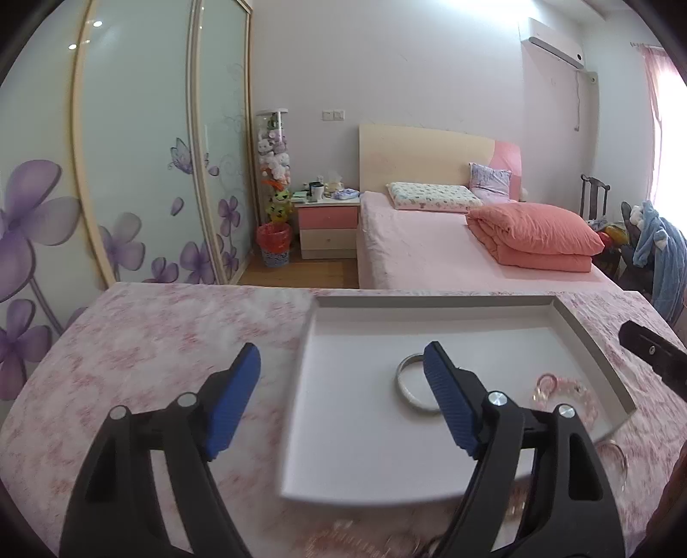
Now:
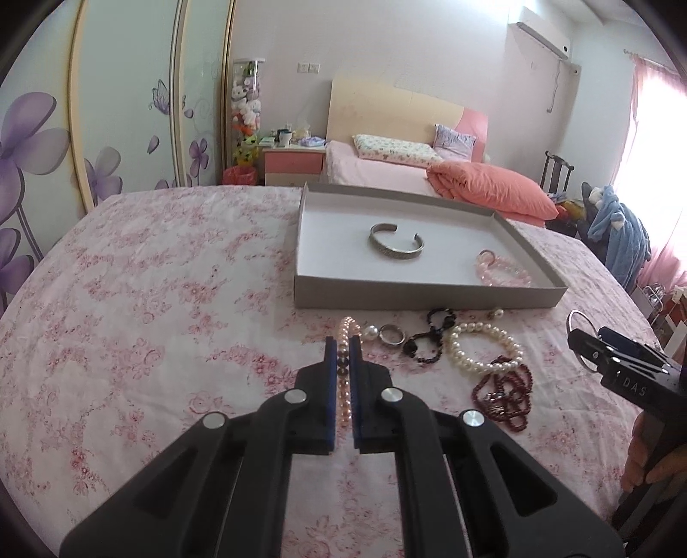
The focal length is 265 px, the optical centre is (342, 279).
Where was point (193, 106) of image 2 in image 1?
[217, 163]
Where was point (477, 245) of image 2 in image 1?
[535, 358]
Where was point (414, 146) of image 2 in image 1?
[450, 190]
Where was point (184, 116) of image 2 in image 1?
[209, 174]
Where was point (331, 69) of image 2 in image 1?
[356, 114]
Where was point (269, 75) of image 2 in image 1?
[294, 126]
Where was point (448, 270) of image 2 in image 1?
hidden
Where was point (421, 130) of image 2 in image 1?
[456, 170]
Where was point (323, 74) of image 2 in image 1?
[348, 120]
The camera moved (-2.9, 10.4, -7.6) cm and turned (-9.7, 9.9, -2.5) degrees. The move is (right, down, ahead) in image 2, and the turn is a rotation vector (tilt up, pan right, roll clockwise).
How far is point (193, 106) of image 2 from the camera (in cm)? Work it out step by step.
Same point in image 1: (217, 163)
Lens distortion: too large to triangulate
Depth ~ 119.5 cm
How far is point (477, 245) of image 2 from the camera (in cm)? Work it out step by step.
Same point in image 1: (535, 358)
Lens distortion: too large to triangulate
Depth ~ 35.1 cm
